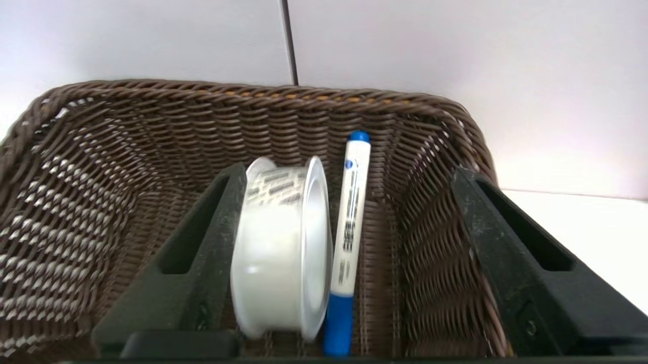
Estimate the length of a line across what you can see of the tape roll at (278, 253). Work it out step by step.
Actual span ≈ 8.8 cm
Edge pixels: (277, 329), (287, 166)
Apparent span = √((287 - 277)² + (329 - 166)²) = 163 px
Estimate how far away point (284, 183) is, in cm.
17.7
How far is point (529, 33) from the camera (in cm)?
17.5
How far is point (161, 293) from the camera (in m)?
0.074
